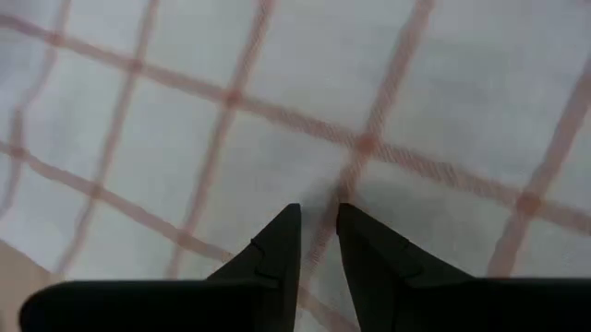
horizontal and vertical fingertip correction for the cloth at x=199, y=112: Left by 0.052 meters, up by 0.032 meters.
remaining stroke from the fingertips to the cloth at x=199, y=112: 0.036 meters.
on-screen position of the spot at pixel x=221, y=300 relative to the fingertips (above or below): Below.
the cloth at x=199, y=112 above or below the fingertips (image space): Above.
